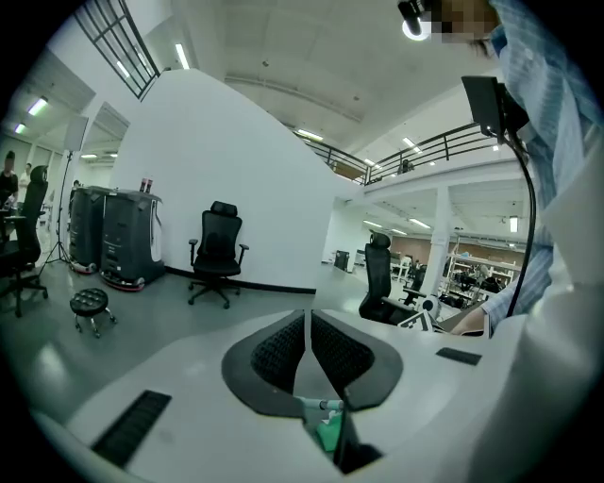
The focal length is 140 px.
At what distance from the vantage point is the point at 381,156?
18.268ft

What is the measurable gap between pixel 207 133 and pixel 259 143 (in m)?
0.809

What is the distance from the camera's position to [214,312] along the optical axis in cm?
126.8

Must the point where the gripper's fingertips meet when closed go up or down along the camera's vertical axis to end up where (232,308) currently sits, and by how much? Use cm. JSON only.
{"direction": "down", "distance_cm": 72.1}

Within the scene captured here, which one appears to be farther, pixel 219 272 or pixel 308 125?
pixel 308 125

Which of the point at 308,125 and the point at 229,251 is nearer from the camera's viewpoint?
the point at 229,251

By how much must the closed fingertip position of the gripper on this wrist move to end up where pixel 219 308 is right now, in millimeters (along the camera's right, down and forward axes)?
(-957, 700, 1250)

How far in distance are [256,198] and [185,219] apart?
1.075m

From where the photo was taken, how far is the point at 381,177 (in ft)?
12.931

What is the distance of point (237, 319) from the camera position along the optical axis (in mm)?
1293

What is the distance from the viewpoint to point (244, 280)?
6.658 feet

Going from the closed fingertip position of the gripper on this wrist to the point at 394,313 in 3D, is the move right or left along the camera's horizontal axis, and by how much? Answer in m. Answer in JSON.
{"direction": "right", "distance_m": 0.640}

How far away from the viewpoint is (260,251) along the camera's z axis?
2.065 m

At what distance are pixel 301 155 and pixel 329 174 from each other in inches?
22.46

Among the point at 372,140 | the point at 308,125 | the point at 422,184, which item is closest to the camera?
the point at 422,184

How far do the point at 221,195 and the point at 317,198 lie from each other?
4.773 ft

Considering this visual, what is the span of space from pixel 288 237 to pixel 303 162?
3.970 ft

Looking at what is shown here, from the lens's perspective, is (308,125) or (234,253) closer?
(234,253)

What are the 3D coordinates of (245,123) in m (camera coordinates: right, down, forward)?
(-0.895, -1.797, 1.703)

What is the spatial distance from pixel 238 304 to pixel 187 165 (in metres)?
2.039

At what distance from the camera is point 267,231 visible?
2.064 metres

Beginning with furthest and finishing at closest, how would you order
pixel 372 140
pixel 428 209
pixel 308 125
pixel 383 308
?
pixel 308 125, pixel 372 140, pixel 428 209, pixel 383 308

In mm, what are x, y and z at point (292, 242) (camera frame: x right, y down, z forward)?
(-199, 24, 2200)

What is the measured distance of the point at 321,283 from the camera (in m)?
3.115

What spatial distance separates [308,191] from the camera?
218.1 centimetres

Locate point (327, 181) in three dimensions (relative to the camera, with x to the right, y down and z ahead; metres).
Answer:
(0.385, -1.002, 2.263)

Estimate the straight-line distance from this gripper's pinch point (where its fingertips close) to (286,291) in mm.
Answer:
2301
